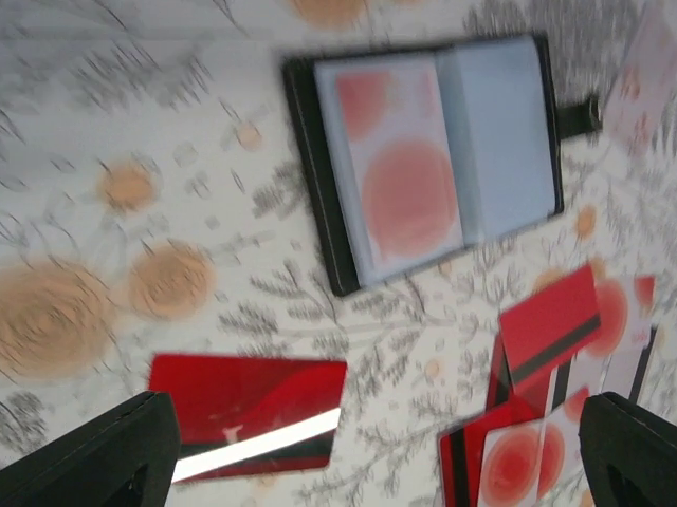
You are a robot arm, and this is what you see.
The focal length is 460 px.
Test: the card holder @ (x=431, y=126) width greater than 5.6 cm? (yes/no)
yes
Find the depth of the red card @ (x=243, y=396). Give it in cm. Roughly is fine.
Close to 19 cm.
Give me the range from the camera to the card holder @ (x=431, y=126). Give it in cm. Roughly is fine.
It's about 21 cm away.
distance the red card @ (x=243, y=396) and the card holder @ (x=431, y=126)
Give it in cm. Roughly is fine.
That's roughly 15 cm.
